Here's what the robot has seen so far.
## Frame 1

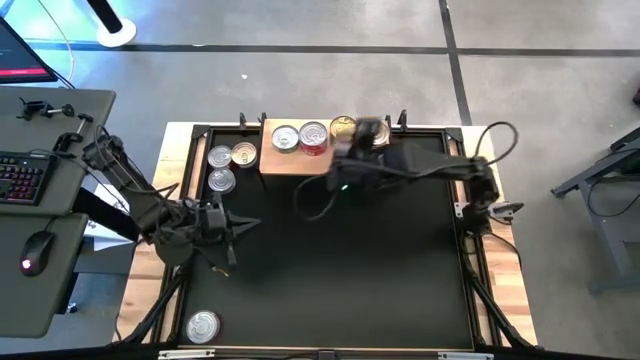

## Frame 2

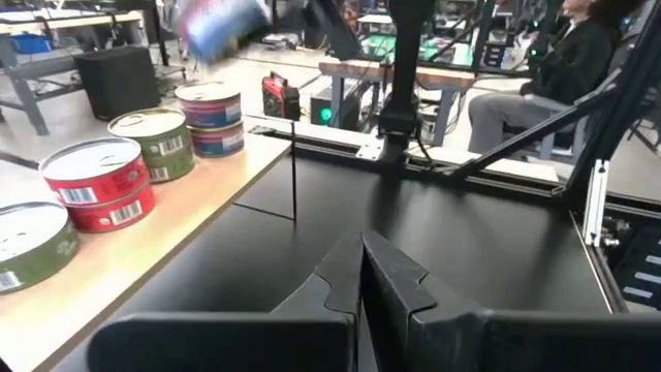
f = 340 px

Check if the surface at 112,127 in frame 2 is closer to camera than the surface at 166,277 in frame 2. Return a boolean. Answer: true
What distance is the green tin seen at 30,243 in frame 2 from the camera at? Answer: approx. 26.1 centimeters
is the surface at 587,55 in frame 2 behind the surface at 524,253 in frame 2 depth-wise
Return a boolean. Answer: true
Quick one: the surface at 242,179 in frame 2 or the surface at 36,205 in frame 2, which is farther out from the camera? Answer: the surface at 242,179 in frame 2
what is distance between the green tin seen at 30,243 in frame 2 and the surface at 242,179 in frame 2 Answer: approx. 21.0 centimeters
